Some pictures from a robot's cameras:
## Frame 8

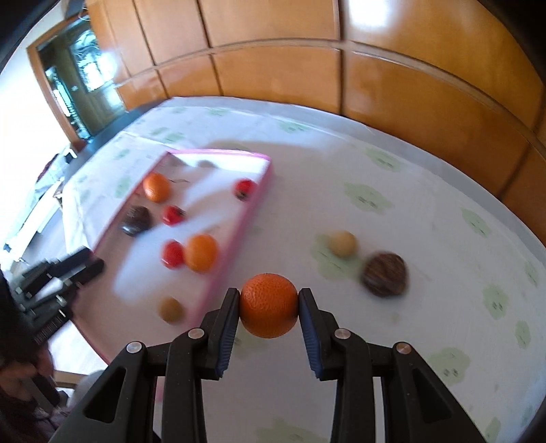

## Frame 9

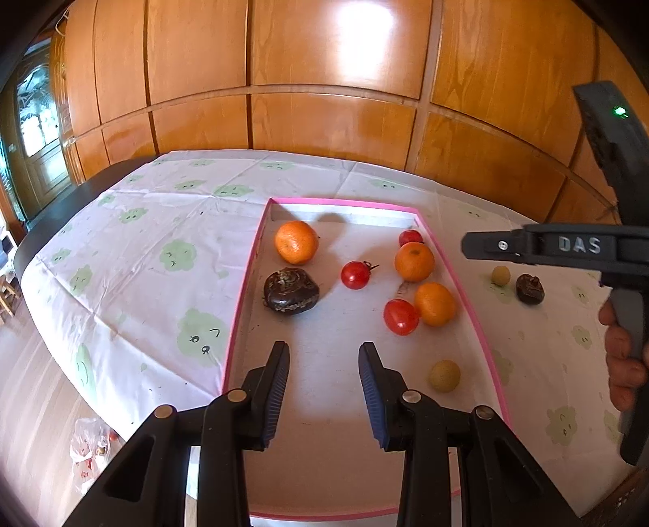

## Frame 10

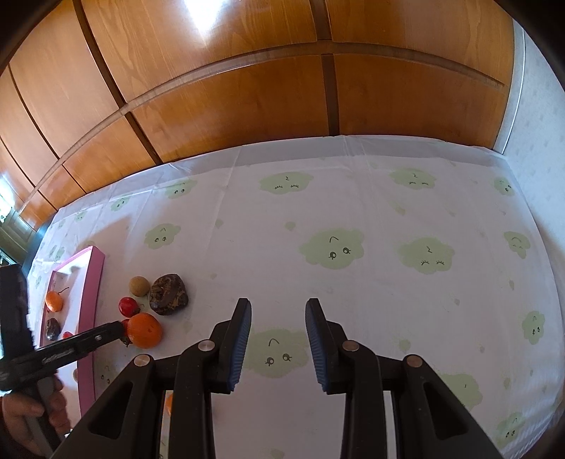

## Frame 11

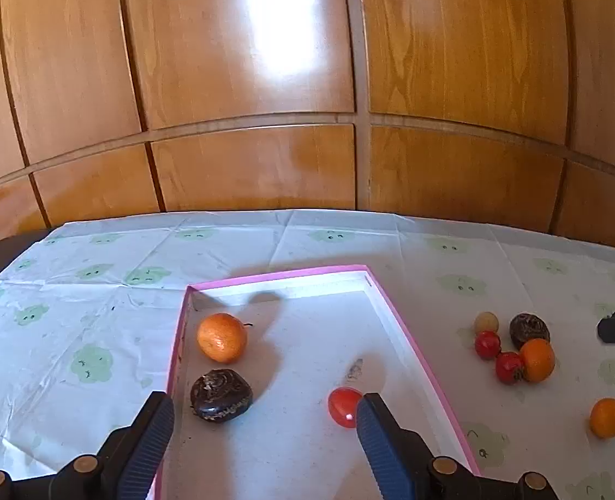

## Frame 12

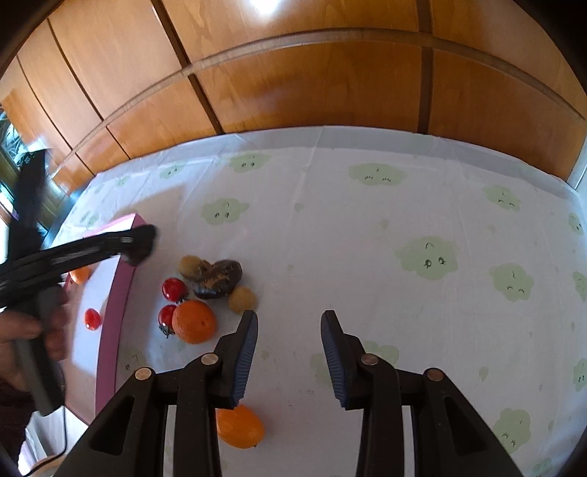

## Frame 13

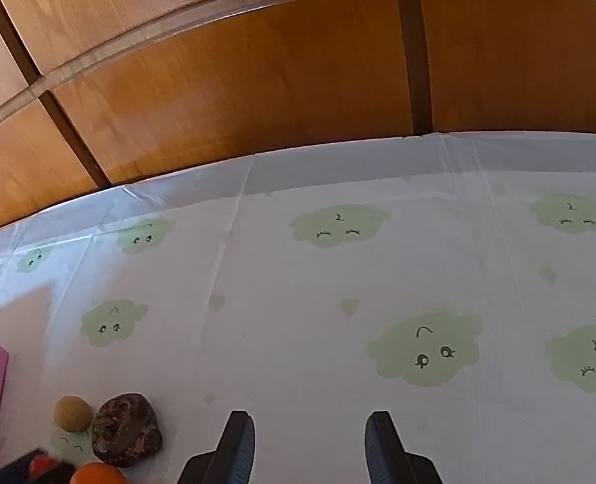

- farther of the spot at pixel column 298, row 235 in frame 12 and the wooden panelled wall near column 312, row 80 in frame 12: wooden panelled wall near column 312, row 80 in frame 12
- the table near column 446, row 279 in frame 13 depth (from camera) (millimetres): 240
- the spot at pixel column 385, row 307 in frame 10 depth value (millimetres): 178
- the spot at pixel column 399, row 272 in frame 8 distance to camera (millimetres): 167
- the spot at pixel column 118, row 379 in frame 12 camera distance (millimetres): 178
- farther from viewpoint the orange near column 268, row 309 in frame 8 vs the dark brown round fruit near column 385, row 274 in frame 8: dark brown round fruit
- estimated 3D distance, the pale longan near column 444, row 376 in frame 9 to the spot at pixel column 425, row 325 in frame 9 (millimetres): 59
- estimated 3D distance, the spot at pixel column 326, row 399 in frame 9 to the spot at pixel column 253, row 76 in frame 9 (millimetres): 615
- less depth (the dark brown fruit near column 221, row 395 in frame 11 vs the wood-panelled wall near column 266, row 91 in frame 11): dark brown fruit
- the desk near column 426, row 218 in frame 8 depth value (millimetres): 214
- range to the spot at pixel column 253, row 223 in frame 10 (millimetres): 259
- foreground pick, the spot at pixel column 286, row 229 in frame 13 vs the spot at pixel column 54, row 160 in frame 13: spot at pixel column 286, row 229 in frame 13
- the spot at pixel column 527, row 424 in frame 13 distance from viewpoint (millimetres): 165
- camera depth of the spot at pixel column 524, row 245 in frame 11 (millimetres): 467
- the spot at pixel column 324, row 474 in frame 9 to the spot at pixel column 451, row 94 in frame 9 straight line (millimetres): 581
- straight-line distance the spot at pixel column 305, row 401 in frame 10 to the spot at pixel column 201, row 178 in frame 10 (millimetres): 340
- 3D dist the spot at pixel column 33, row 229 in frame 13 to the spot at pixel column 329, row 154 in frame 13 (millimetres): 390
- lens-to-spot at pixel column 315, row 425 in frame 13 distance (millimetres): 196
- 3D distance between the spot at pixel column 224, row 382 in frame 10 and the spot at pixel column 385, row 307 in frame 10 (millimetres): 166
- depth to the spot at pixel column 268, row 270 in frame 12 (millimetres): 212
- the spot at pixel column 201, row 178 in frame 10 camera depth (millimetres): 332
